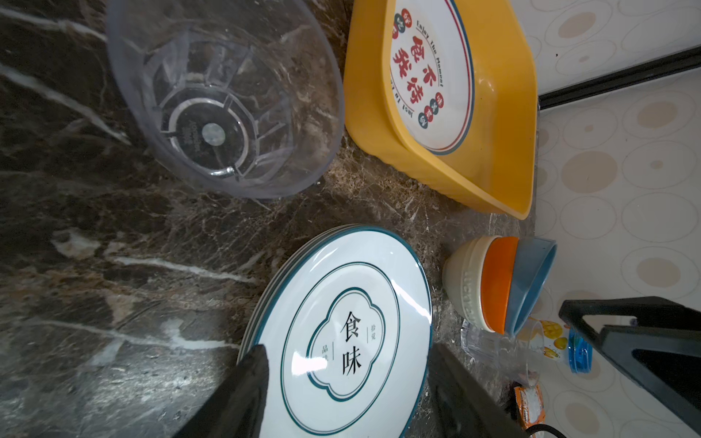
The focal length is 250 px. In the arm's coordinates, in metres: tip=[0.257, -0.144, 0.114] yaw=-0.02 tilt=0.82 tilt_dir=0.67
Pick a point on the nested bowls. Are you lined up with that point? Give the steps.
Nested bowls: pixel (497, 282)
Going straight down, the gripper lands at: (268, 310)
Gap right in the picture ≈ 0.241 m
Gap up in the picture ≈ -0.011 m (as if seen from straight overhead; perspective puts the point's pixel above the landing spot)
Picture right, in the arm's axes = (cos(yaw), sin(yaw)) = (cos(-0.02), sin(-0.02)) = (1.000, -0.020)
Picture up, in the arm's axes = (-sin(yaw), cos(yaw)) = (0.020, 1.000)
Move = gap right · picture right + gap up · picture up = 0.241 · (1.000, -0.020) + (-0.011) · (0.020, 1.000) = (0.241, -0.016) m
Goal = tip + move = (0.257, -0.144) + (0.241, -0.016) = (0.498, -0.160) m
Length of the move = √(0.241² + (-0.016)²) = 0.242 m
Lined up (within 0.02 m)? 0.242 ≥ 0.02, so no
